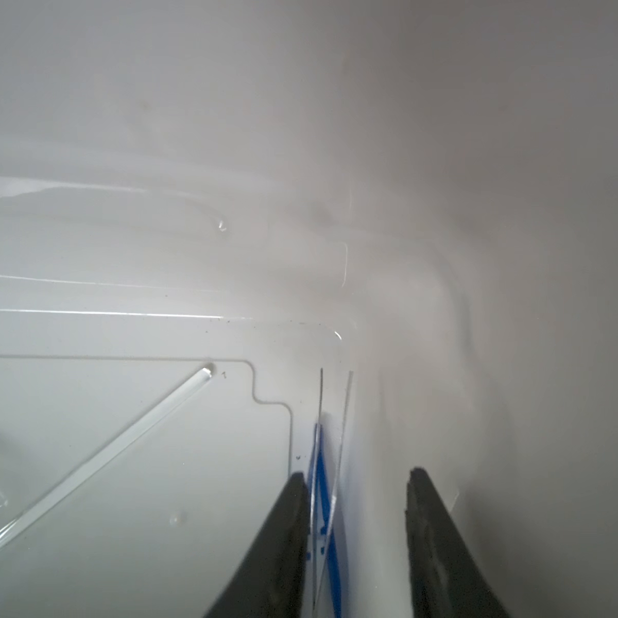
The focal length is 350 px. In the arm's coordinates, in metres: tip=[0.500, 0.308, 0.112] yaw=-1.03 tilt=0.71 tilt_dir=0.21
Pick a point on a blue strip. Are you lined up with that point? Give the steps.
Blue strip: pixel (320, 475)
Where the gripper would land, going straight down: (300, 435)
Offset right in the image ≈ 0.010 m
Offset up in the image ≈ -0.018 m
Image right, in the arm's axes = (cos(yaw), sin(yaw)) = (cos(-1.03), sin(-1.03)) = (0.515, -0.857)
Image up, in the arm's axes = (-sin(yaw), cos(yaw)) = (0.857, 0.515)
Move = offset right * image right + offset up * image up = 0.010 * (0.515, -0.857) + (-0.018) * (0.857, 0.515) = (-0.010, -0.018) m
New position = tip + move = (0.500, 0.308) + (-0.010, -0.018) = (0.490, 0.290) m
Length of the move = sqrt((-0.010)^2 + (-0.018)^2) = 0.021 m
Lined up (within 0.02 m)? 0.021 >= 0.02, so no
